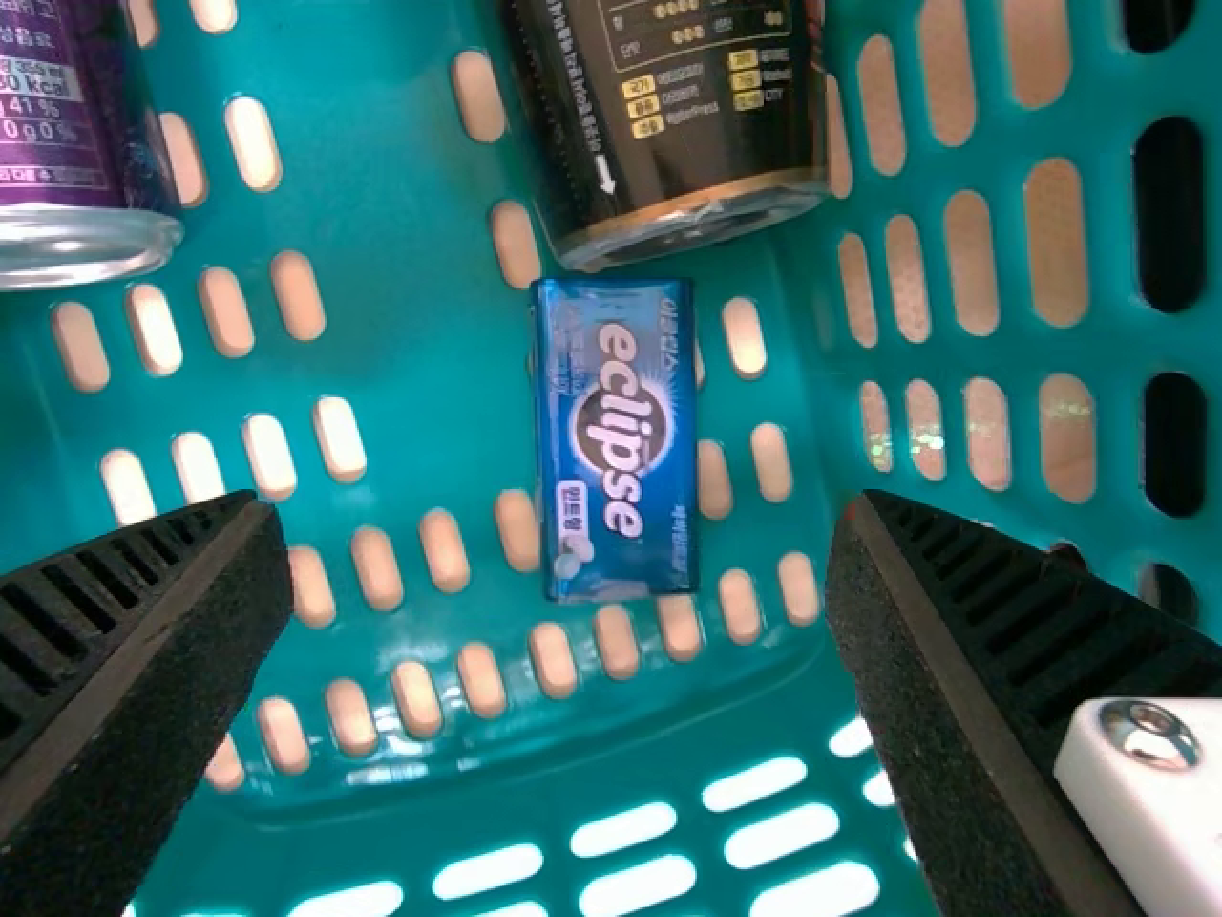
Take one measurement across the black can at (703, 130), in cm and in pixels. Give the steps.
Physical size: about 5.4 cm
Opposite edges: (541, 135), (823, 127)
Apparent size = sqrt((823 - 541)^2 + (135 - 127)^2) = 282 px
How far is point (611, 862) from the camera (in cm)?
17.2
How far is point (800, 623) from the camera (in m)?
0.213
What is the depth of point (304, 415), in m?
0.190
